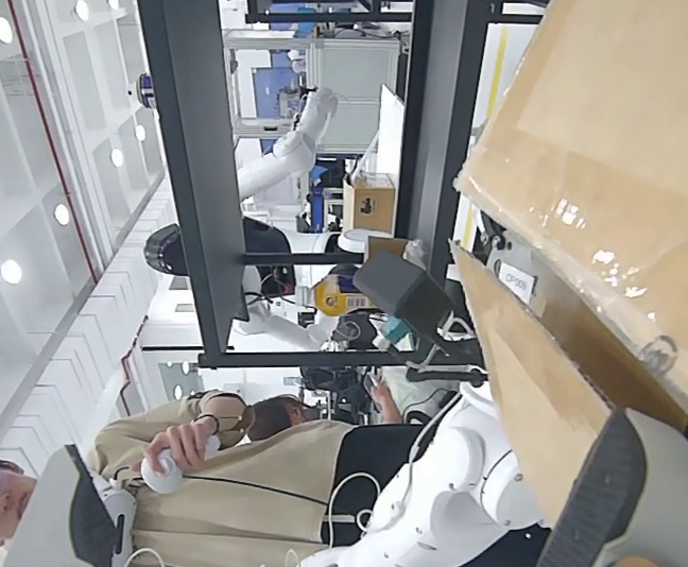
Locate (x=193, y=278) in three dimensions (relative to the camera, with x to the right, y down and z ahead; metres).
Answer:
(-0.206, 0.004, 0.706)

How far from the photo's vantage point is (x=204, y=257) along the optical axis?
2.278 ft

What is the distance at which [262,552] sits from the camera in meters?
0.762

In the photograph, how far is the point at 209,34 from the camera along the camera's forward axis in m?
0.783

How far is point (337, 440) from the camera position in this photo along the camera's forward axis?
87.1cm

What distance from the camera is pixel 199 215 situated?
26.41 inches

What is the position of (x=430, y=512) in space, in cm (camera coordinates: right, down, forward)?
(6.7, 19.3, 40.2)

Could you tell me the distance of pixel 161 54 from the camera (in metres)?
0.599

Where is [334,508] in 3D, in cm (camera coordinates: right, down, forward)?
(-2.5, 37.7, 80.3)

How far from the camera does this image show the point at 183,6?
0.659 m

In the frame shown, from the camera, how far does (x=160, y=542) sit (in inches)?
30.97

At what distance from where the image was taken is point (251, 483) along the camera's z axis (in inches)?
33.00

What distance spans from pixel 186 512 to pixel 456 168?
66.7 centimetres
